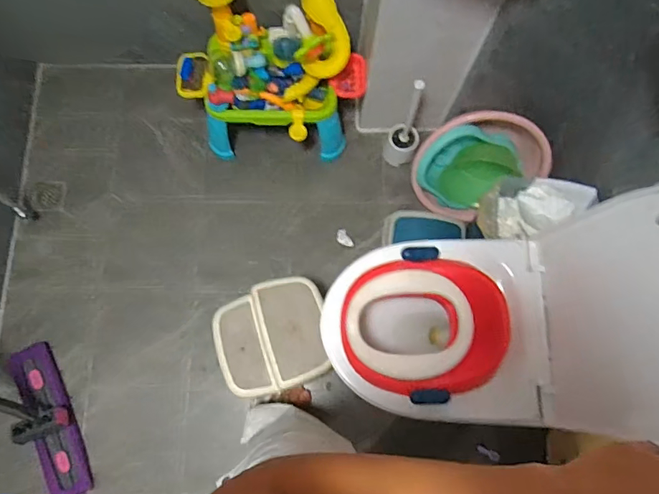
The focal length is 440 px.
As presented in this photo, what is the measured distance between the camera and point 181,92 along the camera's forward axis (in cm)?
122.2

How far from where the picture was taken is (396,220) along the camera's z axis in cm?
132.4

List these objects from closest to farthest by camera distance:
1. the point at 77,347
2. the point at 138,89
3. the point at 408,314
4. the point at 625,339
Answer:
1. the point at 625,339
2. the point at 408,314
3. the point at 77,347
4. the point at 138,89

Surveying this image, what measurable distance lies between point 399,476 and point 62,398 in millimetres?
1166

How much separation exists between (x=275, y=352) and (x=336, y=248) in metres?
0.388

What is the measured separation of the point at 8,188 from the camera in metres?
1.262

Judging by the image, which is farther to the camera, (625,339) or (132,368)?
(132,368)

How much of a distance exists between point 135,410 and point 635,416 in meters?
1.154

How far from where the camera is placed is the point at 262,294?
1.080 metres

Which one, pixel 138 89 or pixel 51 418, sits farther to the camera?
pixel 138 89

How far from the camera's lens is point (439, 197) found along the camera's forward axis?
128.1 cm

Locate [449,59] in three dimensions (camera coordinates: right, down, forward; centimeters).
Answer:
(31.1, -48.3, 119.3)

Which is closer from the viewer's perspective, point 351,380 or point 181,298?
point 351,380

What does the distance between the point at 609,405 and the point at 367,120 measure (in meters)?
0.980

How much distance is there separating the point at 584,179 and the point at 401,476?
102.1 centimetres

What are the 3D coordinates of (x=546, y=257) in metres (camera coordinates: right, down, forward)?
(0.429, 0.023, 0.893)

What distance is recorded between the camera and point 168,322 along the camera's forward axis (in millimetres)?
1273

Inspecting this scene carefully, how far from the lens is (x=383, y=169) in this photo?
1397 millimetres

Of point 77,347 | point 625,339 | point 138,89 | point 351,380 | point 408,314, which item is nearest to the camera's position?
point 625,339

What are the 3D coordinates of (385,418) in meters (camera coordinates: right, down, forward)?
(0.146, 0.455, 1.142)

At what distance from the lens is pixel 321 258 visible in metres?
1.312

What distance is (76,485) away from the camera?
110.4 centimetres

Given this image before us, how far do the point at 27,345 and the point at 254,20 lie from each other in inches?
42.46
